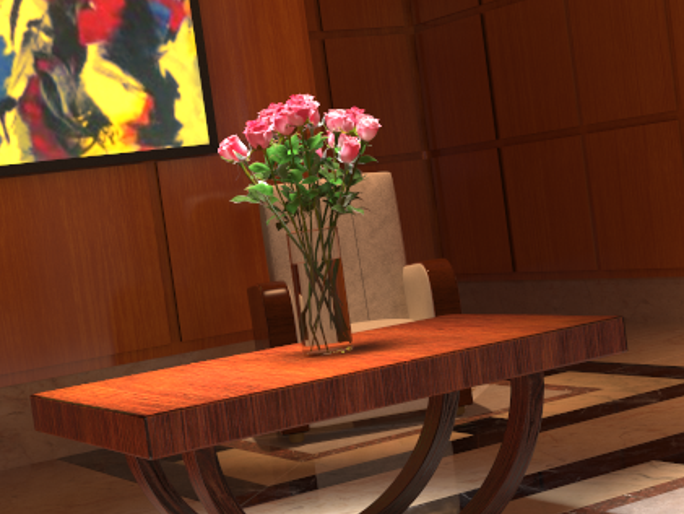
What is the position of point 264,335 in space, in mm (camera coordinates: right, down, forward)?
(-289, 296, 5433)

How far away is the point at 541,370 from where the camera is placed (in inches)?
124

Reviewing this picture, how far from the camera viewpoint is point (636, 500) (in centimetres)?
372

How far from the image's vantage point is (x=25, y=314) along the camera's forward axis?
574cm

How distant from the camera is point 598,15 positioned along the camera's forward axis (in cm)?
757

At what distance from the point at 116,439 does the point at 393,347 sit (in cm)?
71

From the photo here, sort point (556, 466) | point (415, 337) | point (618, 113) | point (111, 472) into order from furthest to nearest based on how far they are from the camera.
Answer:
point (618, 113) > point (111, 472) > point (556, 466) > point (415, 337)

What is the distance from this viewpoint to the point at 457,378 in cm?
304

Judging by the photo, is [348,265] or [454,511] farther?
[348,265]

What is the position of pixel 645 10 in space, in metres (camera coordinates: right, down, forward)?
(1.55, -1.25, 7.24)

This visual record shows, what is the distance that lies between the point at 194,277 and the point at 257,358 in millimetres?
2678

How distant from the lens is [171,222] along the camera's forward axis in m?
6.04

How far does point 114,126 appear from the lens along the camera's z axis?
5869mm

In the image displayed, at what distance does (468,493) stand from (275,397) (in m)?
1.41

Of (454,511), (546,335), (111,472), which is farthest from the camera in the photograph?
(111,472)

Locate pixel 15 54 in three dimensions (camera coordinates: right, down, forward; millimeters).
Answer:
(-1253, -780, 5691)

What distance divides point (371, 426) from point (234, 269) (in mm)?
1063

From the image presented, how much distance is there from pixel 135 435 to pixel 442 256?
6607 millimetres

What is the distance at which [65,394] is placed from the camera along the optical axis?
3250 mm

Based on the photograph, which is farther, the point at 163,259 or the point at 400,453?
the point at 163,259

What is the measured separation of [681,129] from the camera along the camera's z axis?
7157mm

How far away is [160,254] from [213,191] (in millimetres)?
354

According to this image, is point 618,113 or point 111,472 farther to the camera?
point 618,113
